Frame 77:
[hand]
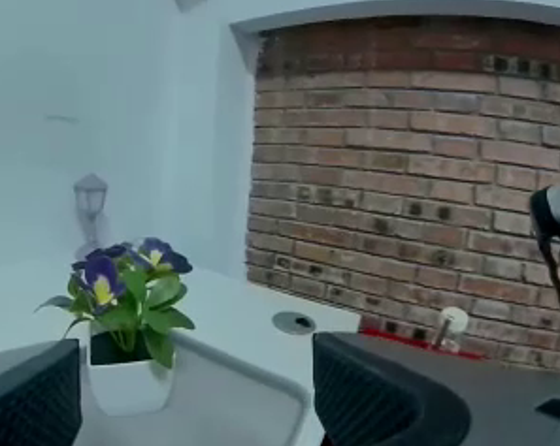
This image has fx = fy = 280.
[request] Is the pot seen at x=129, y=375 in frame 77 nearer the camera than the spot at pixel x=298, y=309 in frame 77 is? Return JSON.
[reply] {"answer": true}
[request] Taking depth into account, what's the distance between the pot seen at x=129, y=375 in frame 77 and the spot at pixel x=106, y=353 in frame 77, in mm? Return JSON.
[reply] {"answer_mm": 24}
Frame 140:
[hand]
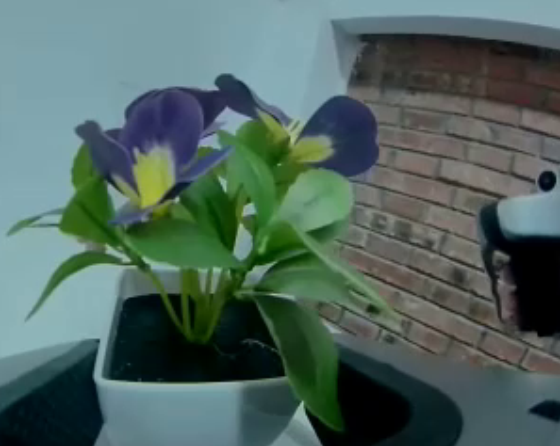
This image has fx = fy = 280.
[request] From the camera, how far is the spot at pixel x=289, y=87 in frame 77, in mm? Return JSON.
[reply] {"answer_mm": 828}
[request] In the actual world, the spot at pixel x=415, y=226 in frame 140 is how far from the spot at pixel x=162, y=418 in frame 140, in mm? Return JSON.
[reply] {"answer_mm": 756}
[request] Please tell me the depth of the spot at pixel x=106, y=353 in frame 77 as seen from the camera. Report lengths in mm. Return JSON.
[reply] {"answer_mm": 175}
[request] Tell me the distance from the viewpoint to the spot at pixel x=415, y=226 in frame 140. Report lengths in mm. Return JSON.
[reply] {"answer_mm": 730}
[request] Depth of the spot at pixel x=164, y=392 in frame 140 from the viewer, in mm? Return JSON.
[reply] {"answer_mm": 73}
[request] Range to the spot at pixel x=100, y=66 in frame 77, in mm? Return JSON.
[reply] {"answer_mm": 495}
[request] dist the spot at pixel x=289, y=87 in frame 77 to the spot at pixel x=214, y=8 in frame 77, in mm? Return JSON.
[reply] {"answer_mm": 322}
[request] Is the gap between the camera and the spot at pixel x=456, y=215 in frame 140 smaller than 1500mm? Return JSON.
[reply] {"answer": true}
